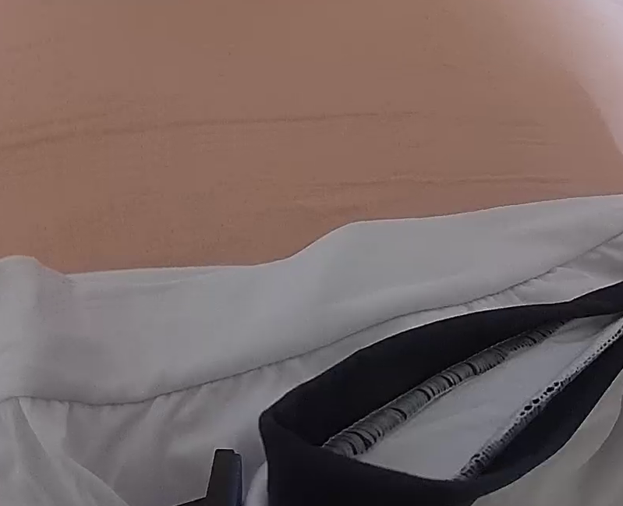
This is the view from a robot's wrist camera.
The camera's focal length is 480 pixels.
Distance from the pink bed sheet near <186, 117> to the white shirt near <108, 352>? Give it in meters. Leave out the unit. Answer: 0.103
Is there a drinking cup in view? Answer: No, there isn't one.
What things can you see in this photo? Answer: A white cloth item with a black-trimmed opening lies on a peach-coloured cloth, with a dark gripper tip at the bottom edge.
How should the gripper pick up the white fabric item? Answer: Pinch a fold of the fabric gently and lift slowly so that the stitching isn't pulled or snagged.
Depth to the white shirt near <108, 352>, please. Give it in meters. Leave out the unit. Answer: 0.128
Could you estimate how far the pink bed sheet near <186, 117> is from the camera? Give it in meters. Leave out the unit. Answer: 0.186
